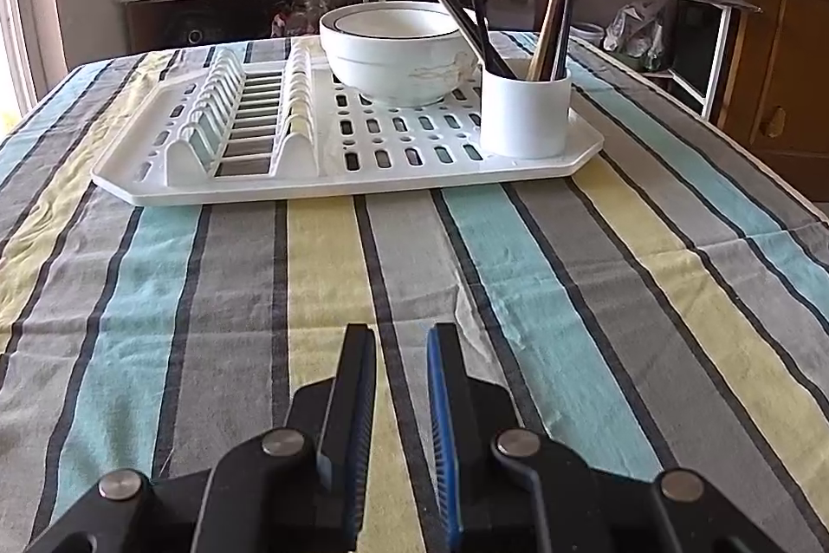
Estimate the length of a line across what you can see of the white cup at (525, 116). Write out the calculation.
Actual size ~ 6.6 cm
Opposite edges: (481, 113), (568, 120)
Apparent size = sqrt((568 - 481)**2 + (120 - 113)**2) = 87 px
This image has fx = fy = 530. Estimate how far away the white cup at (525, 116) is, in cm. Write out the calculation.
Depth = focal length * actual size / apparent size = 530 * 6.6 / 87 = 40.2 cm
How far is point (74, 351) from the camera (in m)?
0.23
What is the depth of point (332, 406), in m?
0.09
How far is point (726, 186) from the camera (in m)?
0.39
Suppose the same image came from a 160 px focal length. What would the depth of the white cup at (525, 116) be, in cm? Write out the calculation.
Depth = focal length * actual size / apparent size = 160 * 6.6 / 87 = 12.1 cm
